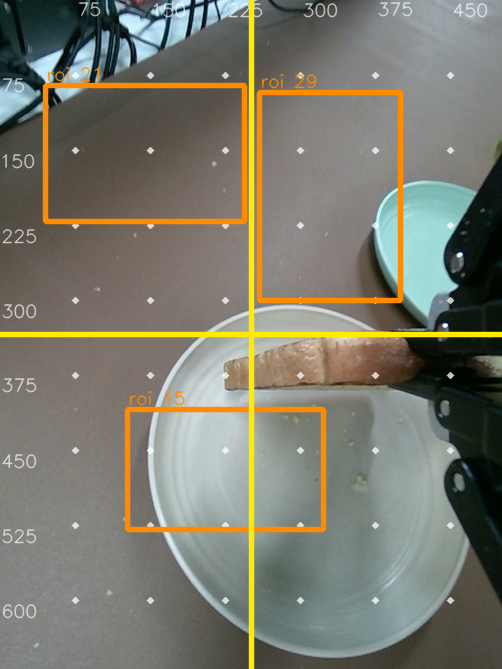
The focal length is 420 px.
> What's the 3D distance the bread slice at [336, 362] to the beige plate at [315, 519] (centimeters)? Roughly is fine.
15 centimeters
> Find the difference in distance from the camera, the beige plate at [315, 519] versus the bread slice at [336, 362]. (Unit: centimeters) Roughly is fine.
11 centimeters
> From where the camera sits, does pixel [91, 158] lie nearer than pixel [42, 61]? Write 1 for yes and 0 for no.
1
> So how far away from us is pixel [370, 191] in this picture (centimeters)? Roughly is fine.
44 centimeters
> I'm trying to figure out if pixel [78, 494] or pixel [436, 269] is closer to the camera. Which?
Pixel [78, 494]
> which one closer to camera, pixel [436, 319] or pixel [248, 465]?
Pixel [436, 319]
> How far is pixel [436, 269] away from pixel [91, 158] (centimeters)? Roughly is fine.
33 centimeters
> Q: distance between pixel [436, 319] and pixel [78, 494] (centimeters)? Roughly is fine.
21 centimeters
